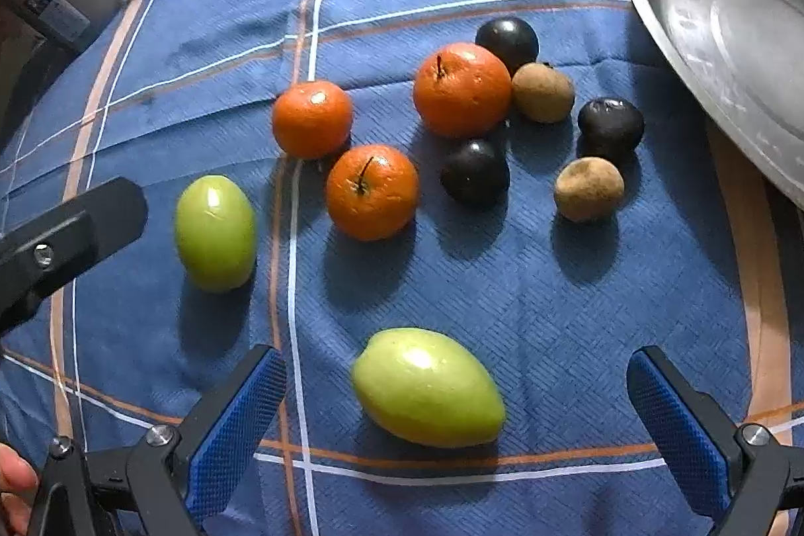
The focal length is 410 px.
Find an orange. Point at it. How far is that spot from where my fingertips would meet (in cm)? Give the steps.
Where the fingertips would meet: pixel (457, 344), depth ≈ 12.9 cm
Orange: pixel (461, 92), depth ≈ 14.3 cm
Forward = object depth − fingertip depth = 14.3 − 12.9 = 1.4 cm
Right of the fingertips ≈ 0.2 cm
Down from the fingertips ≈ -8.8 cm
Total distance = √(forward² + right² + down²) = √(1.4² + 0.2² + (-8.8)²) = 8.9 cm
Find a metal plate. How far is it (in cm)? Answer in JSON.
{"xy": [773, 36], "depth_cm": 16.3}
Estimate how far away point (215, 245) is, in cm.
14.4
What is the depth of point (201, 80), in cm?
20.7
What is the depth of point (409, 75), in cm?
18.2
